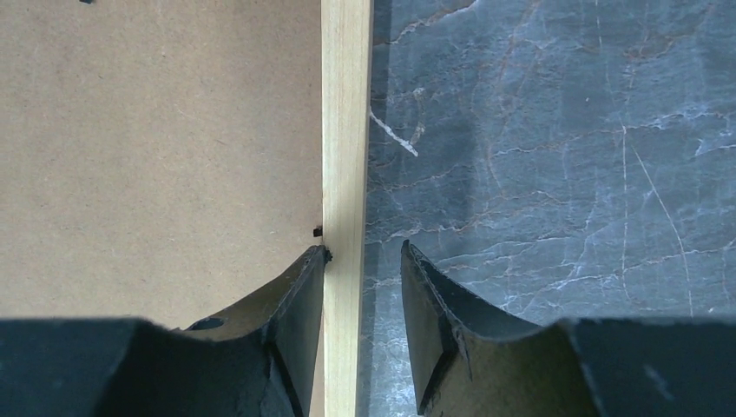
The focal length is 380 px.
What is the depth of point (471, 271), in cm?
16.3
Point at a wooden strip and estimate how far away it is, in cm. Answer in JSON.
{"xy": [348, 95], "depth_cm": 13.0}
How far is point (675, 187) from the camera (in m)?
0.141
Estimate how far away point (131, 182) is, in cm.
15.3
